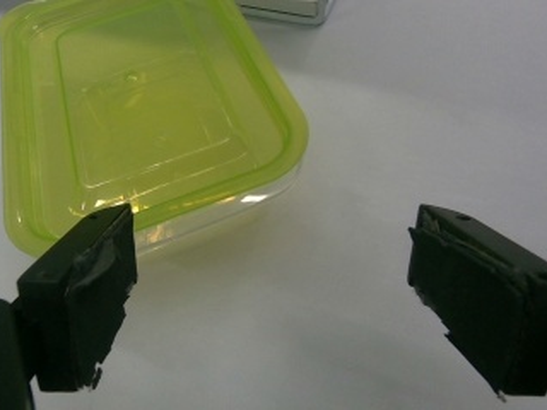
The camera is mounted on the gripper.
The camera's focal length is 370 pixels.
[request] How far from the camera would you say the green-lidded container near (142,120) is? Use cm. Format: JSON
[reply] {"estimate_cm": 19.8}
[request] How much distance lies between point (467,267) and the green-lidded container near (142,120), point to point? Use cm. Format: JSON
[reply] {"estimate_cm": 17.4}
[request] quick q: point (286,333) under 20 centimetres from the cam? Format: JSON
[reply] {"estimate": true}
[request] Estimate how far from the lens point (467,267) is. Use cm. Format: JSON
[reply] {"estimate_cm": 7.9}
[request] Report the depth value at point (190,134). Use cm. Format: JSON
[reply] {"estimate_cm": 19.6}
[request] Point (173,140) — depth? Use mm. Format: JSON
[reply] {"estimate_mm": 193}
